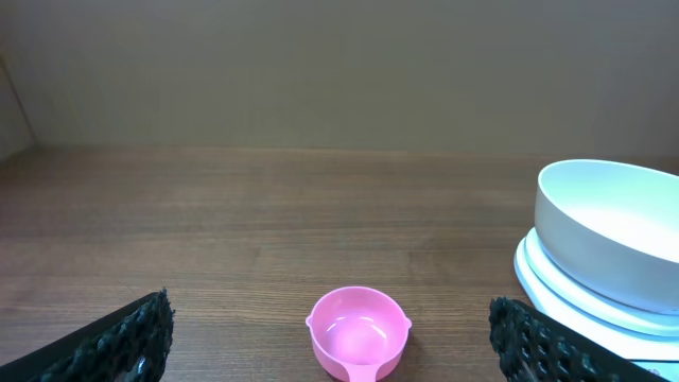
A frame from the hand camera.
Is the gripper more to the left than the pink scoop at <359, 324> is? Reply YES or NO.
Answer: YES.
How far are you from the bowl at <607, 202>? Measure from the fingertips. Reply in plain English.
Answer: The straight-line distance between the gripper tips and the bowl at <607, 202> is 15.2 in.
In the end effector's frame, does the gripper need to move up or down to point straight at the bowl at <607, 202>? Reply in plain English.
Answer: For pointing at the bowl at <607, 202>, the required vertical shift in the end effector's frame is down.
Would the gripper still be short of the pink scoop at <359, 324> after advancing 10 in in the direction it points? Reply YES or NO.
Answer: NO.
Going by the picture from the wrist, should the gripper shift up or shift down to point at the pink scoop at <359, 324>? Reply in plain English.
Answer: Judging by the wrist camera, the tool tip reaches alignment with the pink scoop at <359, 324> by moving down.
